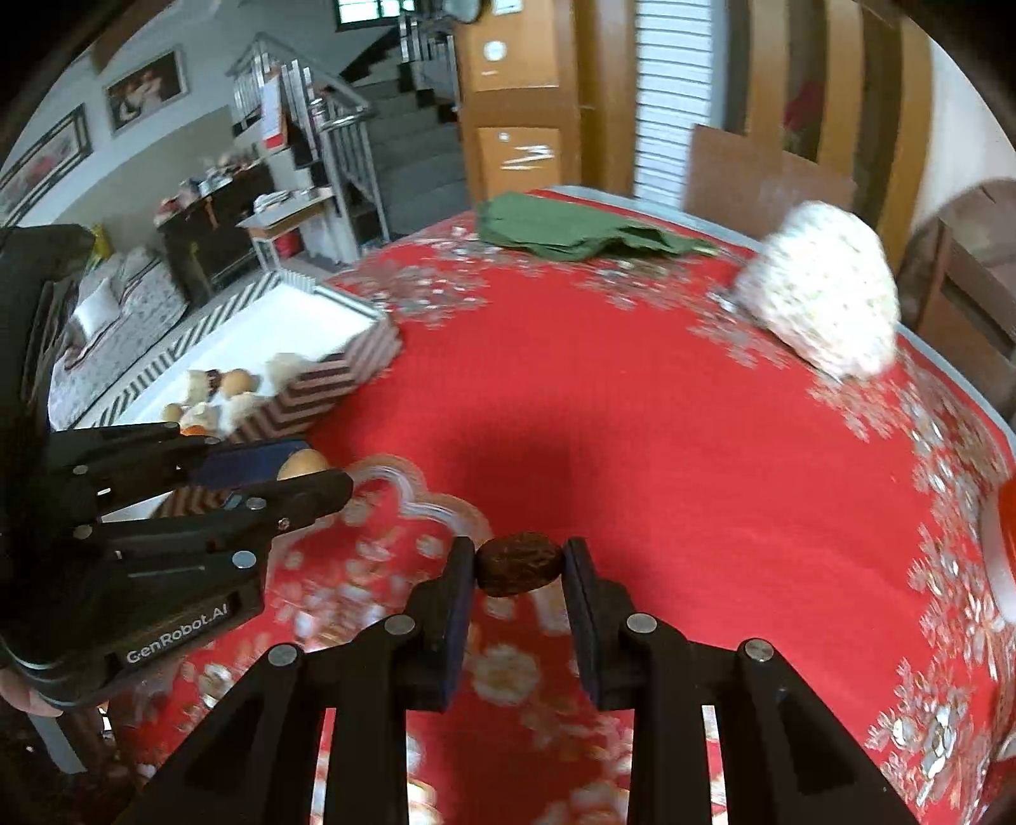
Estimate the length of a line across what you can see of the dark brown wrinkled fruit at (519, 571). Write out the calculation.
True span ~ 1.8 cm
Endpoints: (512, 535), (524, 592)
Span in pixels = sqrt((524 - 512)**2 + (592 - 535)**2) = 58 px
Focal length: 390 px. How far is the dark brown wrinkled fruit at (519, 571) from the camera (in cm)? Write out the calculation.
Depth = focal length * true span / span in pixels = 390 * 1.8 / 58 = 12.1 cm
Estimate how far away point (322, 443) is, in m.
0.23
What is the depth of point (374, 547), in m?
0.18
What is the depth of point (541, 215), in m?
0.38
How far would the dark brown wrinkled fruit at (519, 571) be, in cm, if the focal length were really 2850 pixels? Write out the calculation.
Depth = focal length * true span / span in pixels = 2850 * 1.8 / 58 = 88.4 cm
